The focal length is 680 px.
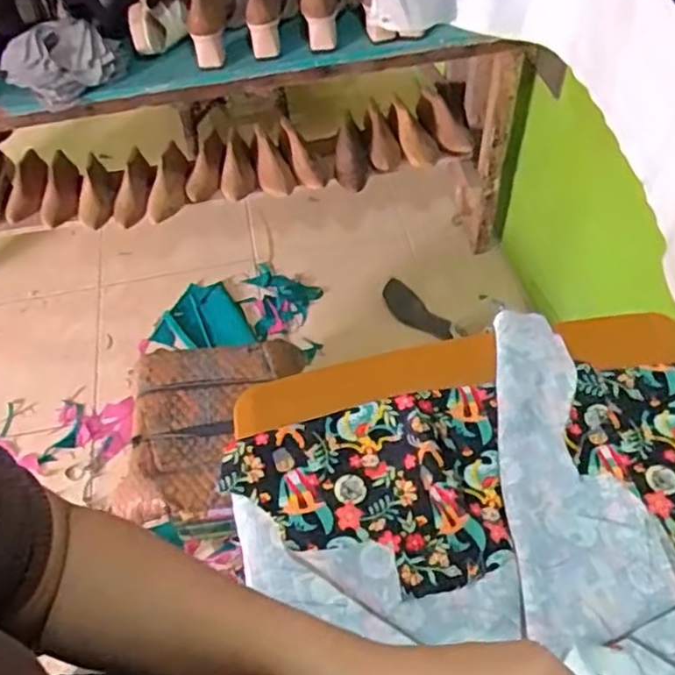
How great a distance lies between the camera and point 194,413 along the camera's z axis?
3.843 ft

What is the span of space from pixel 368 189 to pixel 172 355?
0.670 metres

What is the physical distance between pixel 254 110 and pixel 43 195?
670 mm

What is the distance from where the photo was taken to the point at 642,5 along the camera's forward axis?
93.7 centimetres

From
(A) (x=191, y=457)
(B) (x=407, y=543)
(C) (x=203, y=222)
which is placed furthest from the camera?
(C) (x=203, y=222)

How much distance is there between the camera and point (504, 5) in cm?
117.2

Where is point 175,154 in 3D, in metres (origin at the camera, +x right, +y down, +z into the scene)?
(-0.378, -0.427, 1.591)

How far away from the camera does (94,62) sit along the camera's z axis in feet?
3.831

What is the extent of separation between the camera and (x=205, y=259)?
1743 mm

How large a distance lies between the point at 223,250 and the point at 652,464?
1.310 m

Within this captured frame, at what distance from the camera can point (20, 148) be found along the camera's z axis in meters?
1.668

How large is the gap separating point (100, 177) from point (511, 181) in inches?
36.68

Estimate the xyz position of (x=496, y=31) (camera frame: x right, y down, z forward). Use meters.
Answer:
(0.277, -0.531, 1.186)

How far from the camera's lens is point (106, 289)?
1.667 m

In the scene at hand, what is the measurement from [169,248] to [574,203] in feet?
3.258

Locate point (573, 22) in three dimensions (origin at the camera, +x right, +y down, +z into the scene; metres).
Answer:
(0.390, -0.520, 1.126)

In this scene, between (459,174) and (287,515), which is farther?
(459,174)

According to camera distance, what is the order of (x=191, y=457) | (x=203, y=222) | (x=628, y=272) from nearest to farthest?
(x=191, y=457)
(x=628, y=272)
(x=203, y=222)

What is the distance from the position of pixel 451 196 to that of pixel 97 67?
843 mm

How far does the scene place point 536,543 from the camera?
54.8cm

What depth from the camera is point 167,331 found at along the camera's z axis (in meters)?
1.611

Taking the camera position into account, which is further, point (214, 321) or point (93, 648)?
point (214, 321)

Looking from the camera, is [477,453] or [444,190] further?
[444,190]
